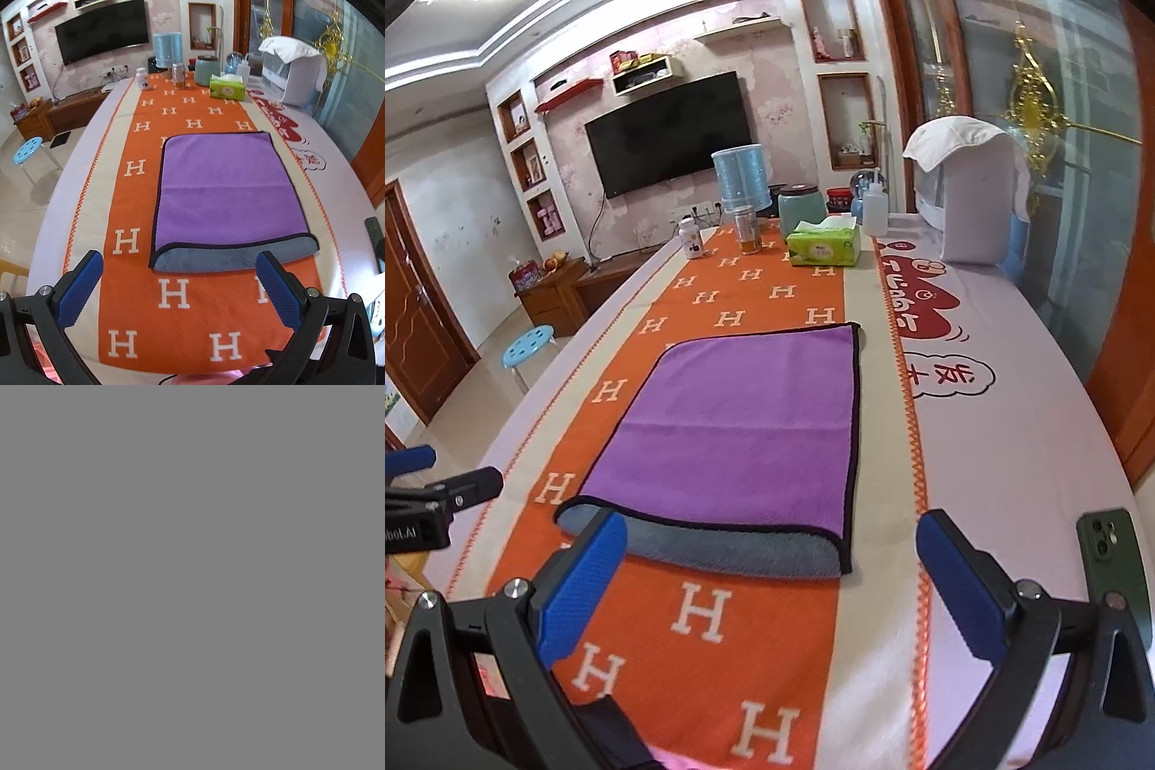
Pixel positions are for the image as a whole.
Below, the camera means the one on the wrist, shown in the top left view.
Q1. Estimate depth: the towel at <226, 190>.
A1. around 35.2cm

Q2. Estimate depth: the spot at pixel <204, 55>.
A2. around 62.5cm

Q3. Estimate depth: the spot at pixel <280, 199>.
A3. around 34.1cm

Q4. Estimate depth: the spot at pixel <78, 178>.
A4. around 37.4cm

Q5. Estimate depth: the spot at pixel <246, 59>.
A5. around 67.0cm

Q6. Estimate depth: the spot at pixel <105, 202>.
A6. around 33.5cm

